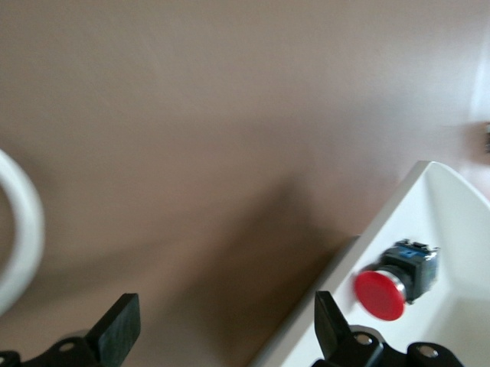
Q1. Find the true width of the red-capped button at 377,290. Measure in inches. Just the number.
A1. 1.7

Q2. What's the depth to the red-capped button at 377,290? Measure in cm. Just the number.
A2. 23.0

